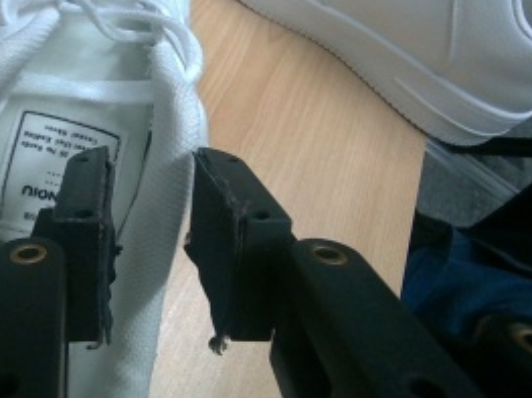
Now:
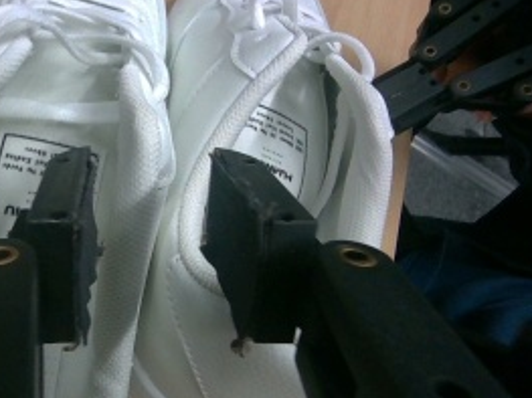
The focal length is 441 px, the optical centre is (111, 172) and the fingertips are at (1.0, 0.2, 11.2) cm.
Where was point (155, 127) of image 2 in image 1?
[195, 108]
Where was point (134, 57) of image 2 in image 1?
[166, 35]
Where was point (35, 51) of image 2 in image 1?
[61, 24]
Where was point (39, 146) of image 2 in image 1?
[59, 125]
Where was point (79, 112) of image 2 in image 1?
[105, 91]
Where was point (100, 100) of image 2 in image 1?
[126, 79]
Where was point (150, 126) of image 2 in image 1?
[190, 106]
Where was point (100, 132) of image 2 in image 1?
[124, 113]
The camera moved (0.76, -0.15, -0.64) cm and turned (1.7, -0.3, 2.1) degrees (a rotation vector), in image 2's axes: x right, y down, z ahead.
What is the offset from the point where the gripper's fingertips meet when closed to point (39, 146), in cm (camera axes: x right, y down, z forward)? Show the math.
In image 1: (59, 125)
Lens distortion: small
Without the rotation = (59, 125) rotated by (-1.7, 0.3, -2.1) degrees = (60, 140)
Disparity in x = 60 − 39 = 21 px
Pixels from centre = 60 − 111 = -51 px
Depth = (focal length × move right − pixels from centre × move ahead) / disparity = (441 × 0.76 − (-51) × (-0.64)) / 21 = (335.16 − 32.64) / 21 = 302.52 / 21 = 14.4 cm
Right of the camera = (x − centre x) × depth / focal length = (39 − 111) × 14.4 / 441 = -2.4 cm
Down from the camera = (y − centre y) × depth / focal length = (146 − 172) × 14.4 / 441 = -0.8 cm
From the fingertips = (right, down, depth) − fingertips = (-2.4, -0.8, 14.4) − (1.0, 0.2, 11.2) = (-3.4, -1.0, 3.2) cm
Between the fingers? no
